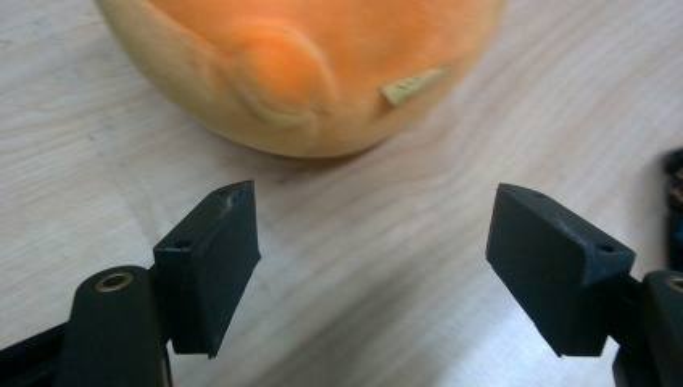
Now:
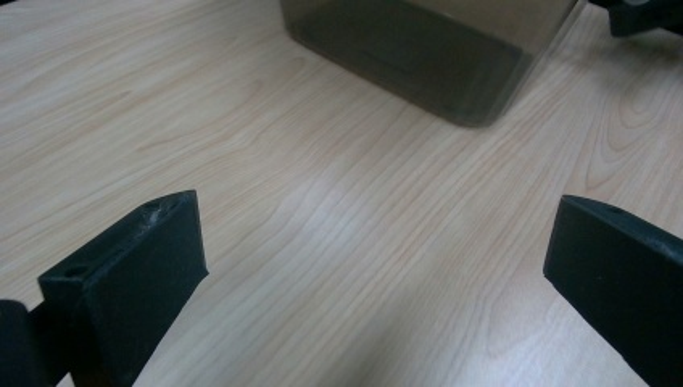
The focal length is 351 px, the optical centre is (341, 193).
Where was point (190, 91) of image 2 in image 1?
out of view
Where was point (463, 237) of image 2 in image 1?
out of view
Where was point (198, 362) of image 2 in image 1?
[637, 33]
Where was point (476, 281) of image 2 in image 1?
out of view
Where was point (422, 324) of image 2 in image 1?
out of view
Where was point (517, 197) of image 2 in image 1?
out of view
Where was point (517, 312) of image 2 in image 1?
out of view
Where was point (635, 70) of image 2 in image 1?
out of view
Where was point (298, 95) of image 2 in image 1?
out of view
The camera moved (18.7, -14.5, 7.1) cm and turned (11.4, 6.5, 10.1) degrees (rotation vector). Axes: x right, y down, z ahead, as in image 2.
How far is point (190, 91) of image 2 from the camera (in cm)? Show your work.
Same point in image 1: out of view, so can't triangulate
Depth ~ 25.6 cm
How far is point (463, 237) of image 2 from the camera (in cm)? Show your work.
Same point in image 1: out of view, so can't triangulate
Depth ~ 19.1 cm
